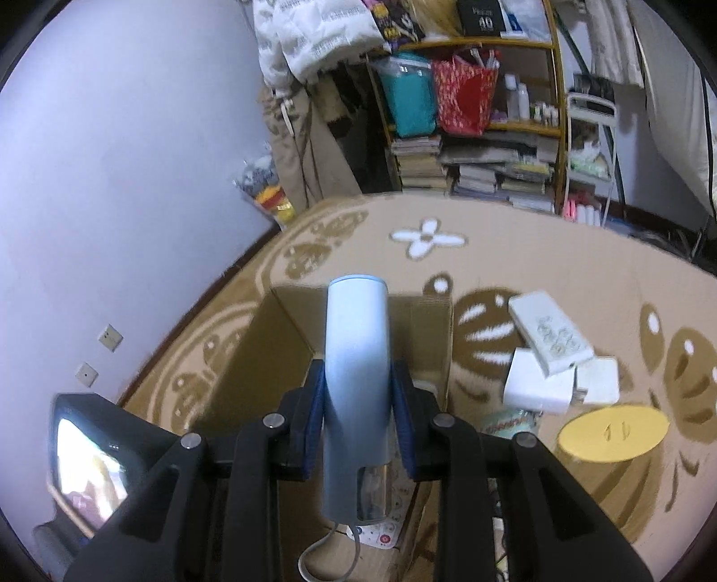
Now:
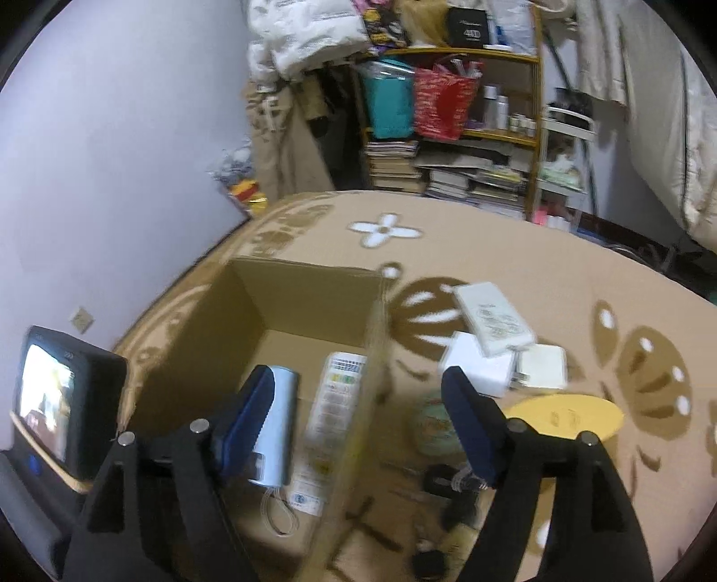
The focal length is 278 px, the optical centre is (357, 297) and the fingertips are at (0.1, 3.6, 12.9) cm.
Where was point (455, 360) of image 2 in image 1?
[517, 380]
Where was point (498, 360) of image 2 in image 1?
[559, 378]
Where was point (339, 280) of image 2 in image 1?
[400, 307]
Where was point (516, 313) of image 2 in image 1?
[572, 325]
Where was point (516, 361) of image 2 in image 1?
[575, 377]
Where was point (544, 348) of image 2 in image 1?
[600, 362]
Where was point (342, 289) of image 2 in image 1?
[403, 317]
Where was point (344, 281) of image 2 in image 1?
[406, 309]
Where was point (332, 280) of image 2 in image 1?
[392, 308]
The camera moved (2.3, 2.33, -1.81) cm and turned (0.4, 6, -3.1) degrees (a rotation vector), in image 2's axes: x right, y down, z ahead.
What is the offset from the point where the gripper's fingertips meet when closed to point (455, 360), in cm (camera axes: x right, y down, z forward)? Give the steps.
Same point in image 1: (517, 380)
Lens distortion: too large to triangulate
Depth ~ 22.4 cm
Right of the camera ~ 8.5 cm
Down from the camera ~ 5.5 cm
From the fingertips = (right, down, depth) - fingertips = (8.5, 5.5, 22.4) - (0.1, 3.6, 12.9) = (8.4, 1.9, 9.5) cm
Is that point where the fingertips would close? no
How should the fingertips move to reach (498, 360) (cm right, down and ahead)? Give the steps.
Same point in image 1: (559, 378)
Lens distortion: too large to triangulate
Depth ~ 21.1 cm
Right of the camera ~ 12.1 cm
Down from the camera ~ 5.4 cm
From the fingertips = (right, down, depth) - fingertips = (12.1, 5.4, 21.1) - (0.1, 3.6, 12.9) = (12.0, 1.8, 8.2) cm
Is that point where the fingertips would close? no
